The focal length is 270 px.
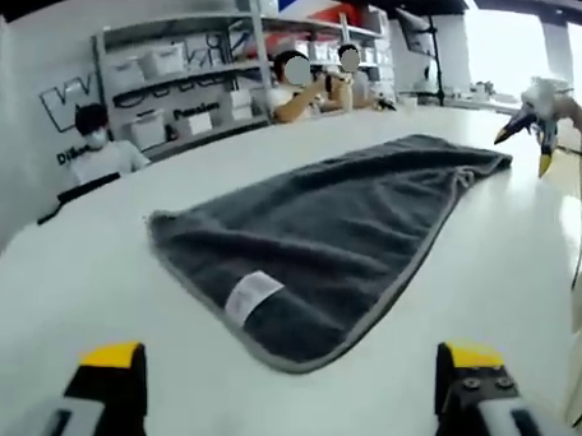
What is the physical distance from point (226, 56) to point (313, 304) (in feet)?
12.05

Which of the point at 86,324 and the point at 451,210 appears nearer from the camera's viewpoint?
the point at 86,324

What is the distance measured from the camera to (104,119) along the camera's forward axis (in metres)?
1.34

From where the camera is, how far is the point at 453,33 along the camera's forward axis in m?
3.85

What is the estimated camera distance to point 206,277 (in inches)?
9.95

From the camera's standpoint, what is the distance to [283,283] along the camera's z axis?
22.8 cm

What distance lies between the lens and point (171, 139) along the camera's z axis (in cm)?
215.9

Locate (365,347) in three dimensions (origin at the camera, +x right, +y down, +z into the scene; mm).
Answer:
(52, 91, 168)

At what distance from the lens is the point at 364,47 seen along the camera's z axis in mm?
4066

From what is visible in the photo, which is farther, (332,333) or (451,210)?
(451,210)

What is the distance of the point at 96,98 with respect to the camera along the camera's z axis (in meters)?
1.96

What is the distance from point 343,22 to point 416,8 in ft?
8.91

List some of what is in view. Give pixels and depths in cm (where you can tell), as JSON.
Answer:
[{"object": "wall", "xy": [61, 109]}, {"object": "small white label", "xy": [252, 297], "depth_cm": 21.2}, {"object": "grey towel", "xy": [329, 237], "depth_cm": 28.1}, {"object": "white table", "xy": [55, 301]}]

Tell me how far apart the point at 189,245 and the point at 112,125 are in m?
2.70

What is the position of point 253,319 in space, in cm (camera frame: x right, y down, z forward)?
(-3.0, 7.9, 19.9)

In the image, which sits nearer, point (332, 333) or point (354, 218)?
point (332, 333)

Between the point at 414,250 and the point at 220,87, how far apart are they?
136.20 inches

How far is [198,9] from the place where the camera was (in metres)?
2.48
